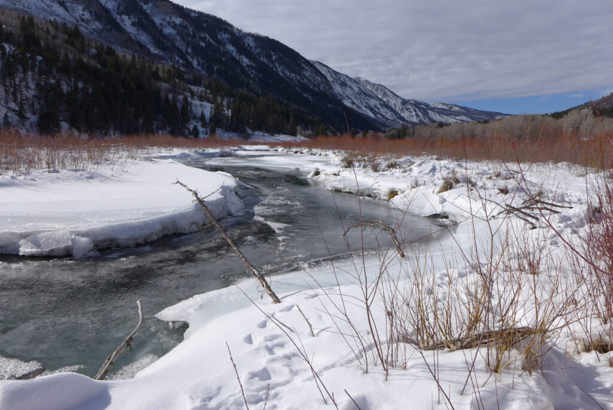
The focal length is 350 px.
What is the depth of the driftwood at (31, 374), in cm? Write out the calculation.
Endpoints: (15, 379), (44, 368)
True size ≈ 21.1 cm
Size in the image = sqrt((44 - 15)^2 + (379 - 368)^2) = 31 px
Distance from the camera = focal length * true size / size in the image = 350 * 21.1 / 31 = 238.2 cm
